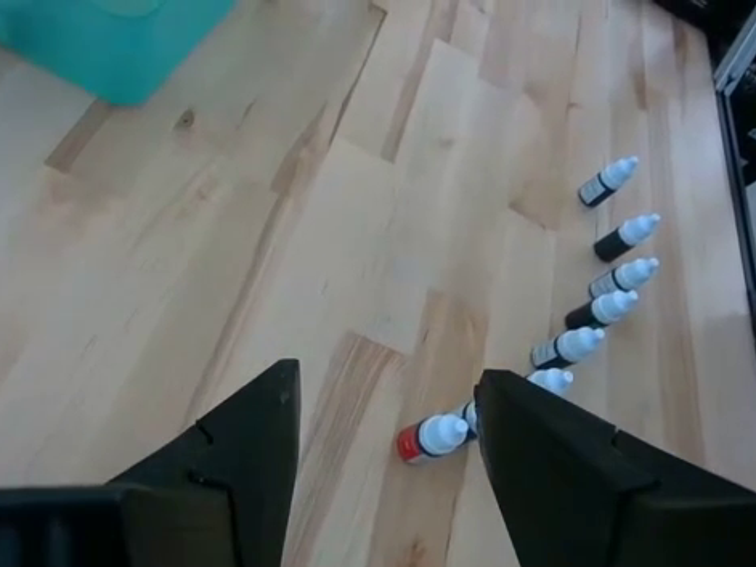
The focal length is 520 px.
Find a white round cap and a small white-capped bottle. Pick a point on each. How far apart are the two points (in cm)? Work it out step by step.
White round cap: pixel (443, 431), depth ≈ 23.6 cm
Small white-capped bottle: pixel (636, 230), depth ≈ 35.4 cm
Difference across the image ≈ 18.7 cm
Depth difference = 35.4 − 23.6 = 11.8 cm
Distance = √(difference across the image² + depth difference²) = √(18.7² + 11.8²) = 22.1 cm
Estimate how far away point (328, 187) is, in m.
0.321
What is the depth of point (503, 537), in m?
0.263
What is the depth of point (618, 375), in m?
0.338
